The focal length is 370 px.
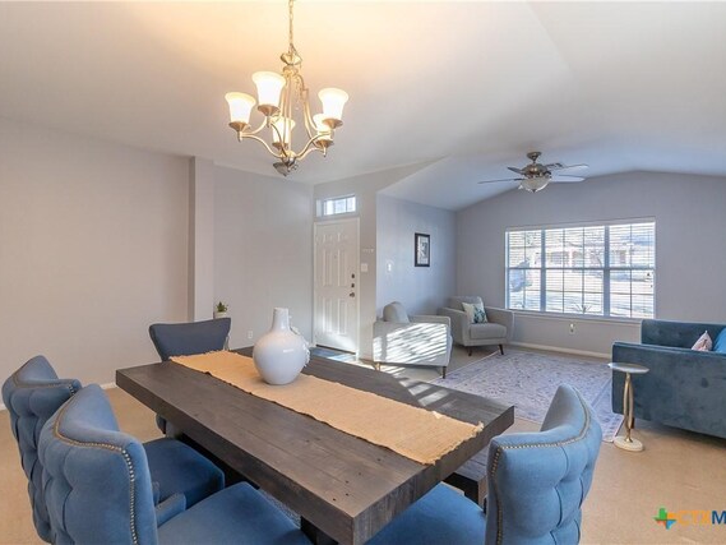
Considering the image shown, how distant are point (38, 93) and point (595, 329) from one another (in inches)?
268

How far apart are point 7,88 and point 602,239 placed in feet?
22.4

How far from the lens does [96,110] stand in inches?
119

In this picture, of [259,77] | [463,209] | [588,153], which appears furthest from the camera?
[463,209]

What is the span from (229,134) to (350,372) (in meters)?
2.80

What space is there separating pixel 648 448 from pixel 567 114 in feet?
8.84

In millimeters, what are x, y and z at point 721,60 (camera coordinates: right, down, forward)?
(2019, -1194, 2125)

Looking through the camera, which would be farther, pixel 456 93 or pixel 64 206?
pixel 64 206

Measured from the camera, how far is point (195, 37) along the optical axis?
2.13 m

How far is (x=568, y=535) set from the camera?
0.88 m

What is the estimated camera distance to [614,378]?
307 cm

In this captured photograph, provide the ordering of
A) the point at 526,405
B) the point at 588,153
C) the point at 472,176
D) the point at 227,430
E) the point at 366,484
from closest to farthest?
the point at 366,484 → the point at 227,430 → the point at 526,405 → the point at 588,153 → the point at 472,176

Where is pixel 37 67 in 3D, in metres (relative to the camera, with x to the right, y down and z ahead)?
(-2.16, -1.36, 2.40)

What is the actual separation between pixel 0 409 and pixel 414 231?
16.6 ft

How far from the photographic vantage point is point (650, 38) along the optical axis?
2.05m

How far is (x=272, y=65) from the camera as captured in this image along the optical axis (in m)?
2.41

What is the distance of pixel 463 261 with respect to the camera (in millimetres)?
6751

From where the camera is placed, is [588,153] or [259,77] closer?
[259,77]

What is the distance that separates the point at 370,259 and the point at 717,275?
4270 mm

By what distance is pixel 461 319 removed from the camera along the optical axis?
5.40 metres

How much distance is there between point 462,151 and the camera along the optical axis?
4238mm

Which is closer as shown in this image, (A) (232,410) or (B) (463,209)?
(A) (232,410)

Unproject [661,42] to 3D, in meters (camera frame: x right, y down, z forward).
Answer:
(1.64, -1.26, 2.06)
